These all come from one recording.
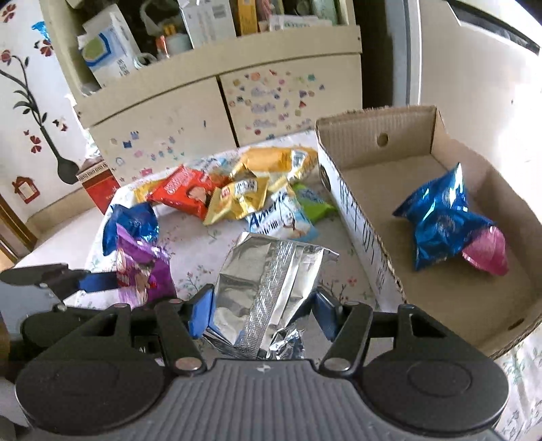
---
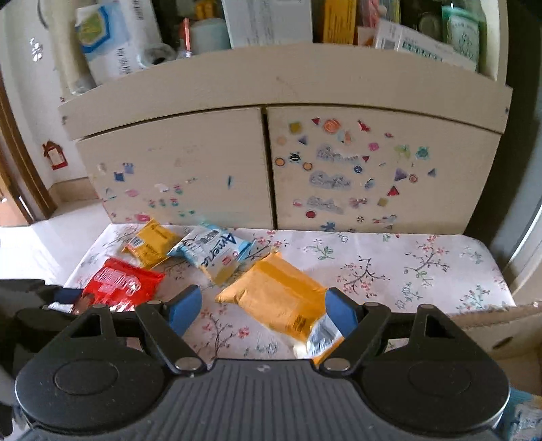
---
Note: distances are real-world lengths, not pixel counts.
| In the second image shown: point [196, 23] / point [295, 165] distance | 185 millimetres. |
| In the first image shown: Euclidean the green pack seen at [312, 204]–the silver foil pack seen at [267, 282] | 169 millimetres. |
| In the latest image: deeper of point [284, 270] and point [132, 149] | Point [132, 149]. |
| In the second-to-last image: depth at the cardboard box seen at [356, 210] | 205 millimetres. |
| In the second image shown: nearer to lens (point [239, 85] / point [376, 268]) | Point [239, 85]. |
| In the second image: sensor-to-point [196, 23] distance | 182 millimetres. |
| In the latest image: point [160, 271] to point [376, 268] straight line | 239 millimetres. |
